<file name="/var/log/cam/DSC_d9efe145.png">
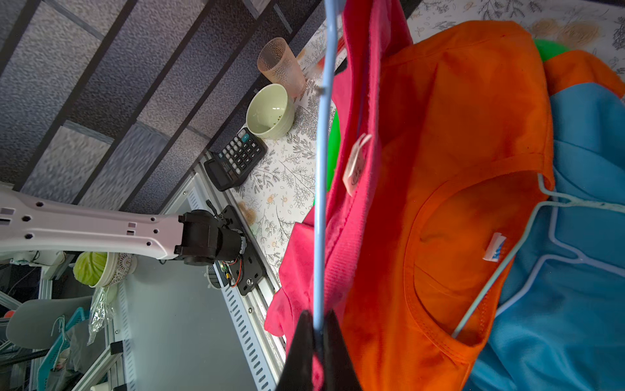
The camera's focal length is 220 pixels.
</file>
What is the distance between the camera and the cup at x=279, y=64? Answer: Roughly 44.1 cm from the viewpoint.
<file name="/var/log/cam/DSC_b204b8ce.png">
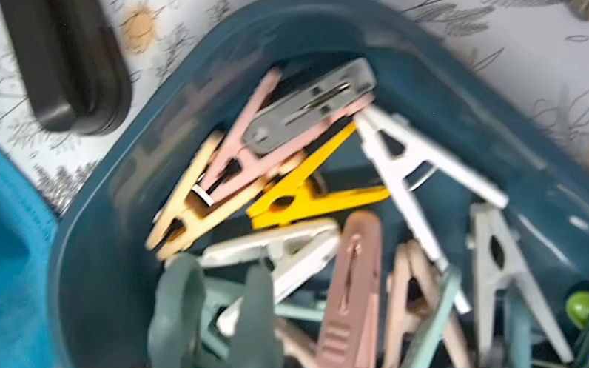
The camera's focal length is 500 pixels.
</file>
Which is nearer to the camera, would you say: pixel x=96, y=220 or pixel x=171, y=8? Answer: Pixel x=96, y=220 is closest.
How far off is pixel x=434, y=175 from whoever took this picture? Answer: Approximately 20.8 cm.
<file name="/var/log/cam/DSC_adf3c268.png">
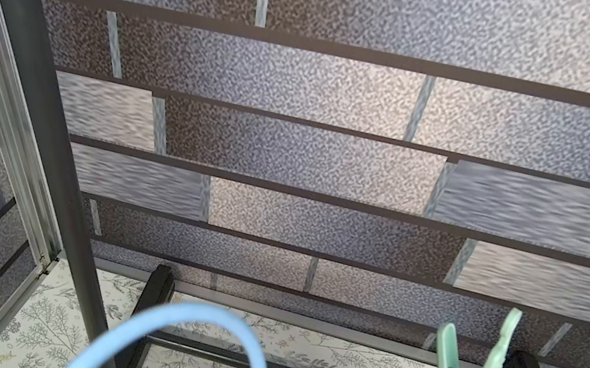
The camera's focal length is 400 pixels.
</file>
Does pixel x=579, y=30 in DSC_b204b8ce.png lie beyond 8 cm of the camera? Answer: Yes.
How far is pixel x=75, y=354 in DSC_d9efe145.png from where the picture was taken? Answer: 71.6 cm or so.
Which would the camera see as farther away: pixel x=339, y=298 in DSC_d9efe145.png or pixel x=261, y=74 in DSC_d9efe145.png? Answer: Pixel x=261, y=74 in DSC_d9efe145.png, I'd say.
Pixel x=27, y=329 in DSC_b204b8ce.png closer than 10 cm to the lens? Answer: No.
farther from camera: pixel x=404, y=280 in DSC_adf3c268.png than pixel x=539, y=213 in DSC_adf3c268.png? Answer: Yes.
